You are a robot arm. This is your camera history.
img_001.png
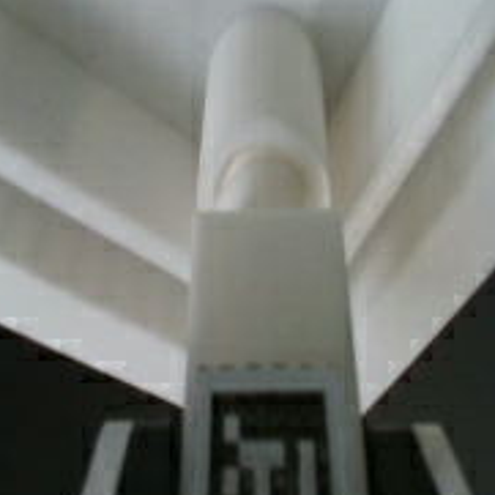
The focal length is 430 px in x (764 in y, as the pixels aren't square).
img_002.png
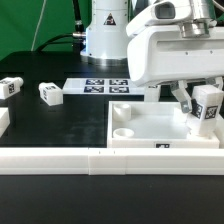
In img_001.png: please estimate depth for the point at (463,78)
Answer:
0.093 meters
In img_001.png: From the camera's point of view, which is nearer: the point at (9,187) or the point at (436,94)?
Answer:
the point at (436,94)
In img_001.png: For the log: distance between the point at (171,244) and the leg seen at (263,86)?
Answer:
0.040 meters
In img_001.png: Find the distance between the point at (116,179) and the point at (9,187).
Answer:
0.028 meters
